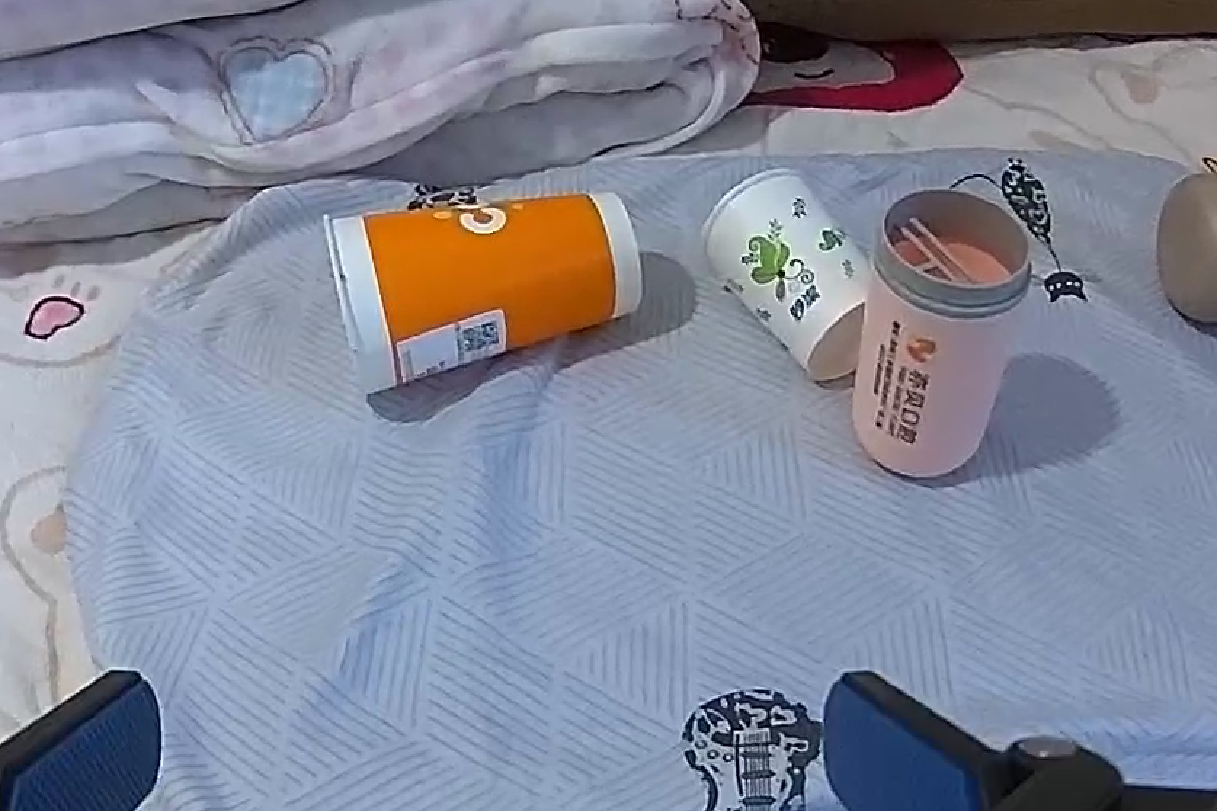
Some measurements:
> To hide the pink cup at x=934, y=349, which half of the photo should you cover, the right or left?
right
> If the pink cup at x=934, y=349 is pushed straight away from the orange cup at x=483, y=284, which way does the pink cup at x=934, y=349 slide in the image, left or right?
right
